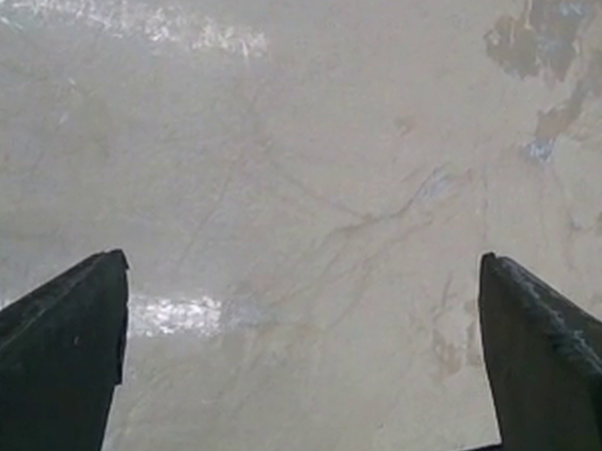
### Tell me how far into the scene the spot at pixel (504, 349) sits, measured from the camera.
Roughly 13cm.

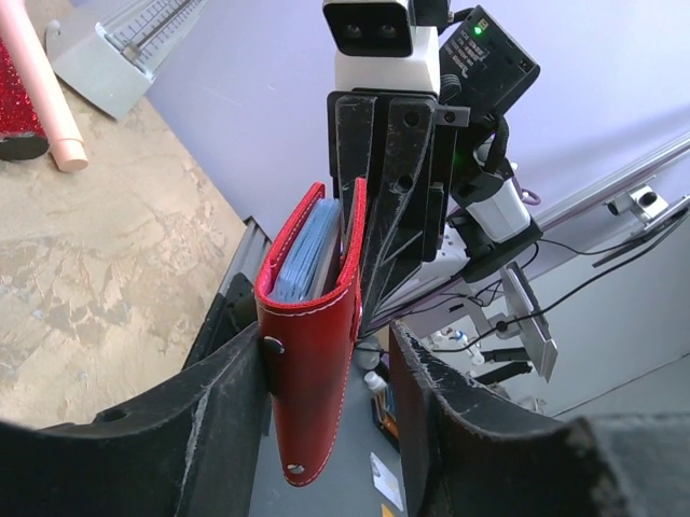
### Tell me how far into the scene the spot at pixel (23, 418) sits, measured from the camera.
Roughly 25cm.

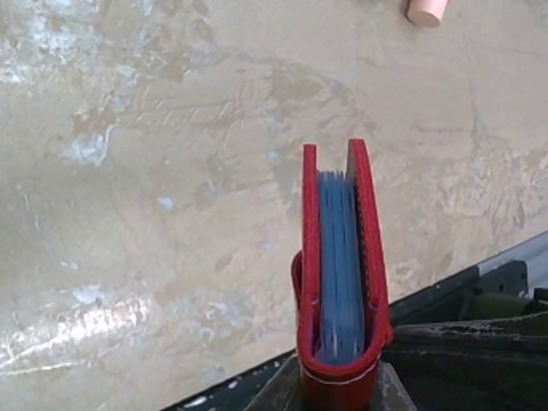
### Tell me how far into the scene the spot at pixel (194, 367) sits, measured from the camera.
Roughly 35cm.

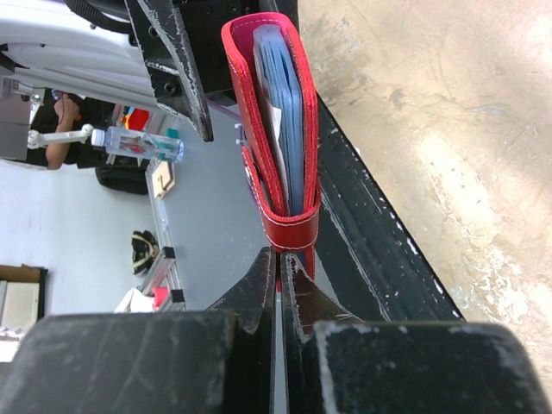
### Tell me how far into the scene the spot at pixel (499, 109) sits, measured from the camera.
Roughly 27cm.

